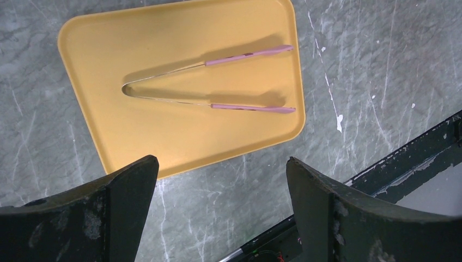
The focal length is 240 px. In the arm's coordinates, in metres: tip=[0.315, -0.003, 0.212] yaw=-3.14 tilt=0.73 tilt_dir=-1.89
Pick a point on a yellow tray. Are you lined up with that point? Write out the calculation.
Yellow tray: pixel (160, 37)
Going straight down, the gripper lands at: (188, 117)
Offset right in the image ~ -0.034 m
Offset up in the image ~ 0.105 m
Image right, in the arm's axes = (cos(yaw), sin(yaw)) = (cos(-3.14), sin(-3.14)) = (-1.000, -0.002)
Image up, in the arm's axes = (-sin(yaw), cos(yaw)) = (0.002, -1.000)
Move = offset right * image right + offset up * image up = -0.034 * (-1.000, -0.002) + 0.105 * (0.002, -1.000) = (0.034, -0.105) m
Goal = tip + move = (0.315, -0.003) + (0.034, -0.105) = (0.349, -0.108) m
Length of the move = sqrt(0.034**2 + (-0.105)**2) = 0.110 m
Lined up (within 0.02 m)? 0.110 >= 0.02, so no
